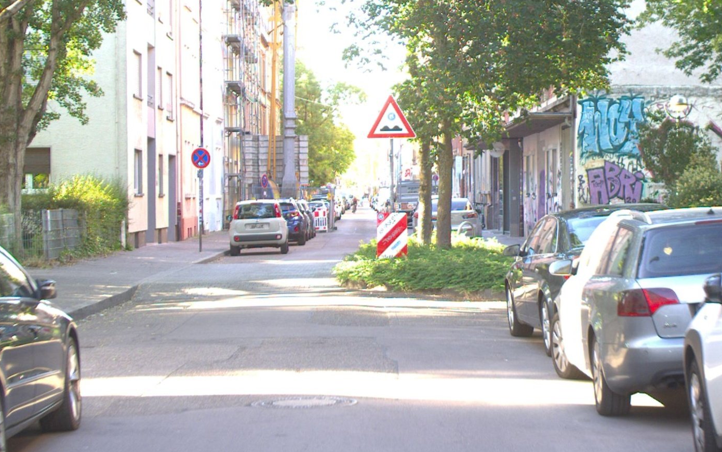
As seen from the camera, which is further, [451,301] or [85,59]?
[85,59]

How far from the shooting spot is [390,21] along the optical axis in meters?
32.8

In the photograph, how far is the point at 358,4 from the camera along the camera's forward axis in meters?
33.7

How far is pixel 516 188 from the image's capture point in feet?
239

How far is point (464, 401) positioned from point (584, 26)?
58.7ft

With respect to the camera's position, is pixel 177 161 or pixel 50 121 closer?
pixel 50 121

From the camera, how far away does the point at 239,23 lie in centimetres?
7807

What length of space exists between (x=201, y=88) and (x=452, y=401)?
50.9 metres

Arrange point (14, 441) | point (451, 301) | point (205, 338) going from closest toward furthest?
point (14, 441), point (205, 338), point (451, 301)

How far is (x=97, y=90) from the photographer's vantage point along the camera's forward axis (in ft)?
159

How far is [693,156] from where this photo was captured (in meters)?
35.3

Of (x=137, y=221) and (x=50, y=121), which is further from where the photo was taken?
(x=137, y=221)

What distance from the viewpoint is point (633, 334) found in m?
12.0

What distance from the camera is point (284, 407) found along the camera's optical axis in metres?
12.9

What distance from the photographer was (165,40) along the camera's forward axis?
175 feet

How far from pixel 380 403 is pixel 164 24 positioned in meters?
41.3

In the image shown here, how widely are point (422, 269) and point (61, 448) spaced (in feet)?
60.1

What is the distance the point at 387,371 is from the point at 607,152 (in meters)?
31.3

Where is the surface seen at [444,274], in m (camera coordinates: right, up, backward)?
(1.34, -0.77, -28.58)

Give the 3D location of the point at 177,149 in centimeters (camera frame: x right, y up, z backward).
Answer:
(-583, 242, -5657)

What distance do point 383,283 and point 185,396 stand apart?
50.1 ft

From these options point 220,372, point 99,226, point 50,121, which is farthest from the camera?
point 99,226

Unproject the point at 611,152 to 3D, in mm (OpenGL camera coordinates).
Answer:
(6563, 1915, -46486)
